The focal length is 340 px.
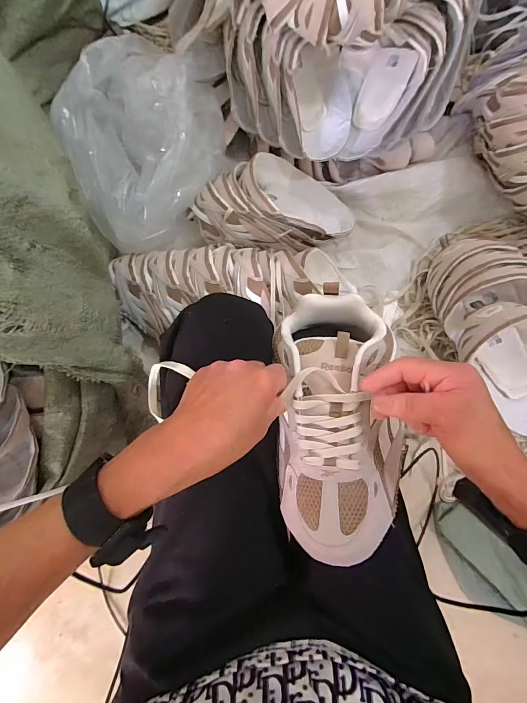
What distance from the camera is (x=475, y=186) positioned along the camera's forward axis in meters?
0.696

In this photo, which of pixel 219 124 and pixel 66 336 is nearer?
pixel 66 336

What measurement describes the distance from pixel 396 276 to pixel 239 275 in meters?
0.350

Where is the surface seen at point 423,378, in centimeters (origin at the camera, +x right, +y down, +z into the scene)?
(11.6, 2.0, 24.3)

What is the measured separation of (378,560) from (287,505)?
11.7 cm

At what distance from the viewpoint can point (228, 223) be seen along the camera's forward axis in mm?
638

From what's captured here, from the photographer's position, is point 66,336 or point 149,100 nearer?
point 66,336

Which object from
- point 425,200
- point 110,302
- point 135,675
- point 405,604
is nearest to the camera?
point 135,675

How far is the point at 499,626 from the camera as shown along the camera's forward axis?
0.681 metres

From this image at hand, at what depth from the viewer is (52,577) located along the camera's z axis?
0.188 meters

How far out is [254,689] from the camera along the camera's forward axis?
268 millimetres

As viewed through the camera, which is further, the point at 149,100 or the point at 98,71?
the point at 98,71

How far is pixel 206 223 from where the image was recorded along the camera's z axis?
67.7 centimetres

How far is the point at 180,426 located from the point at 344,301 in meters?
0.200

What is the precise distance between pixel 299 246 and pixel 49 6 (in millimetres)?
674

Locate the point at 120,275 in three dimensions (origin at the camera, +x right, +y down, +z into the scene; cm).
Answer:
(-26.0, -13.9, 61.3)

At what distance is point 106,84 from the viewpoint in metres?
0.599

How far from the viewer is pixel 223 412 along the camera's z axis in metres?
0.219

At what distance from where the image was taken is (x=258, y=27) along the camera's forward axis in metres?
0.555

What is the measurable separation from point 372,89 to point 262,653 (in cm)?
85.5

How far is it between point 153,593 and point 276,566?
12.0 centimetres

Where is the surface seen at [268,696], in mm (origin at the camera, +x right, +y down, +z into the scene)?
(4, 267, 260)

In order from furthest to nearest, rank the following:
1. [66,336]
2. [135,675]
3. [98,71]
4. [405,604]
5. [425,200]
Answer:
[425,200] → [98,71] → [66,336] → [405,604] → [135,675]
